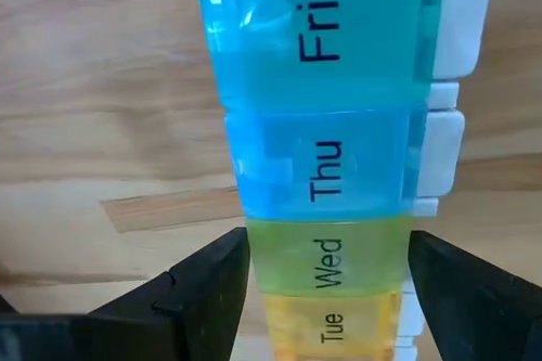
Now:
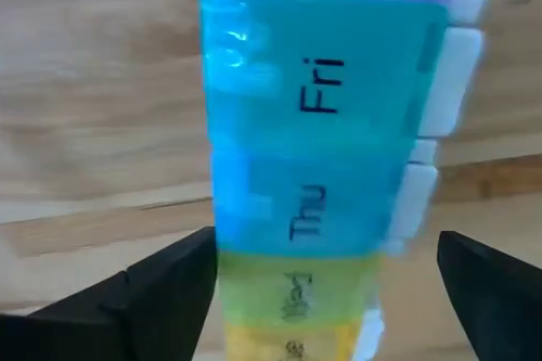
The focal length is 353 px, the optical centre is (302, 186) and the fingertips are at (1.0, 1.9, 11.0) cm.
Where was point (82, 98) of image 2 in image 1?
[185, 78]
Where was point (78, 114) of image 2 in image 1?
[182, 95]
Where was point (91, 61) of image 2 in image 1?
[186, 44]
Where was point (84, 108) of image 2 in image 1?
[186, 89]
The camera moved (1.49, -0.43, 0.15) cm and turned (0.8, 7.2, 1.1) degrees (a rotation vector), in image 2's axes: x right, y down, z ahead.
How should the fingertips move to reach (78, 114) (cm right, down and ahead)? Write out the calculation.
Match in image 1: (182, 95)
Lens distortion: small
Corrected for the turn = (182, 95) rotated by (-0.8, -7.2, -1.1) degrees = (129, 98)
Shift in x = 129 − 78 = 51 px
Pixels from centre = 129 − 302 = -173 px
Depth = (focal length × move right − pixels from centre × move ahead) / shift = (353 × 1.49 − (-173) × 0.15) / 51 = (525.97 − (-25.95)) / 51 = 551.92 / 51 = 10.8 cm
Right of the camera = (x − centre x) × depth / focal length = (78 − 302) × 10.8 / 353 = -6.9 cm
Down from the camera = (y − centre y) × depth / focal length = (114 − 186) × 10.8 / 353 = -2.2 cm
From the fingertips = (right, down, depth) − fingertips = (-6.9, -2.2, 10.8) − (1.0, 1.9, 11.0) = (-7.9, -4.1, -0.2) cm
Between the fingers? no
